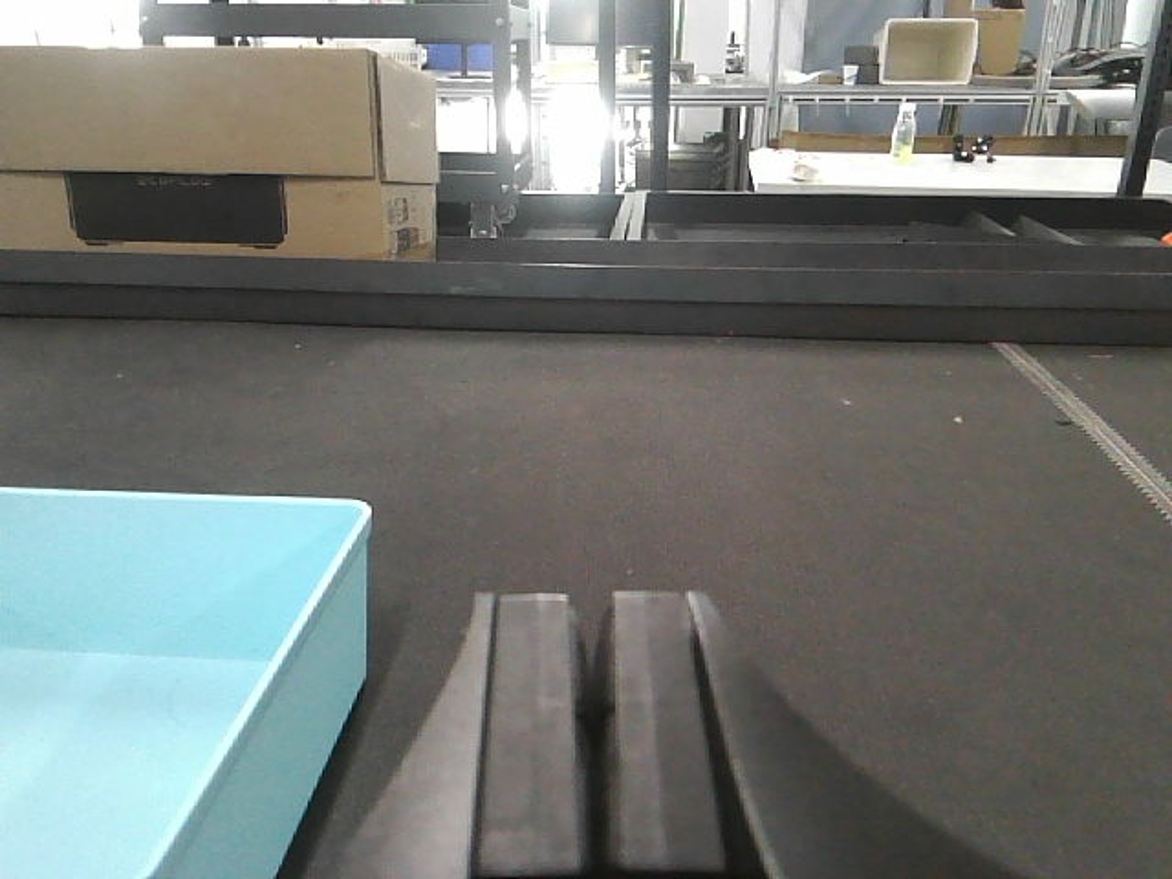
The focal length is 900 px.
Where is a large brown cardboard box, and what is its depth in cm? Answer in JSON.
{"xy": [160, 151], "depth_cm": 97.8}
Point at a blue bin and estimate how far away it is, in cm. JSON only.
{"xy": [185, 630], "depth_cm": 50.0}
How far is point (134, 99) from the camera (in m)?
0.962
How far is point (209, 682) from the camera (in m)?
0.487
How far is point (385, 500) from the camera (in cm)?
67.4
